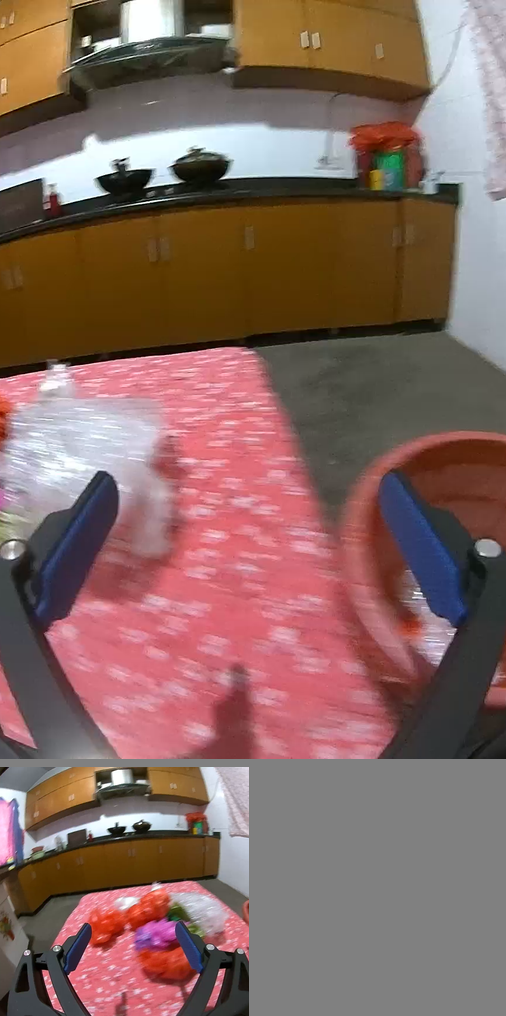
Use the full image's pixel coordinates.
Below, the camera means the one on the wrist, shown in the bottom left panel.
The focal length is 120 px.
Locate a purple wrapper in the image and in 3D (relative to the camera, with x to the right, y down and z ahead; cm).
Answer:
(155, 935), at (5.9, 8.6, 21.3)

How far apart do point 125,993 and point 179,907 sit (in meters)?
0.222

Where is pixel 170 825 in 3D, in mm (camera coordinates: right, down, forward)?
(848, -1257, 1854)

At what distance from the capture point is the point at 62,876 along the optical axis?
1741 millimetres

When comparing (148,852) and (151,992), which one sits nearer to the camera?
(151,992)

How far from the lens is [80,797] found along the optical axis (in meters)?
1.368

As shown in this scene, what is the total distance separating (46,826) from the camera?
6.114 ft

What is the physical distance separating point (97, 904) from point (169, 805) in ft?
7.546

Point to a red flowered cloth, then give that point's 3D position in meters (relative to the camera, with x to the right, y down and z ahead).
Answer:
(105, 976), at (-0.040, 0.163, 0.184)

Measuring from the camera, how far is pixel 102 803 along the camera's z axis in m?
1.730

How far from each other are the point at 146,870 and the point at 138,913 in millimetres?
1498

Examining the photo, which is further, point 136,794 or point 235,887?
point 136,794

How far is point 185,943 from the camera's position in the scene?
3.27 inches

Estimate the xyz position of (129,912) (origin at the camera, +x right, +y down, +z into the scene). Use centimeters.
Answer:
(1.3, 4.9, 27.8)

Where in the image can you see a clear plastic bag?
(201, 912)

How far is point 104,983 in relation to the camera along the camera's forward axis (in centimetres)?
16.7

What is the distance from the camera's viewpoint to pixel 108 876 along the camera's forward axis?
1.732 m

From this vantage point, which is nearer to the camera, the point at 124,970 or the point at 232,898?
the point at 124,970

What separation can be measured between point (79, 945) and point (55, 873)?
2012 millimetres

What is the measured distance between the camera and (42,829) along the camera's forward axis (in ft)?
6.186
